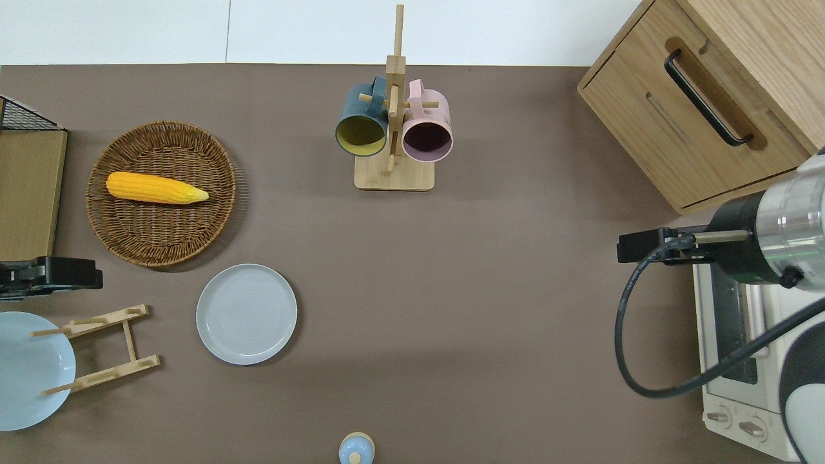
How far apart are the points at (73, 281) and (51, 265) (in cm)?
2.6
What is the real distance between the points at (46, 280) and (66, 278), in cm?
1.9
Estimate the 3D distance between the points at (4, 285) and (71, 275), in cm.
4.8
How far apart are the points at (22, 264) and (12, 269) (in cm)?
2.2
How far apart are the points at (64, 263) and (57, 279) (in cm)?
1.8
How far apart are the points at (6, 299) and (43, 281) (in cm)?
5.1
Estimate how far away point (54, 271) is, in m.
0.412
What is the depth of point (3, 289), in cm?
40.5
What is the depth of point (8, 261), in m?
0.420
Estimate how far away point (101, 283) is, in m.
0.490
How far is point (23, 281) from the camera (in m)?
0.409
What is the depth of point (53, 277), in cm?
41.0
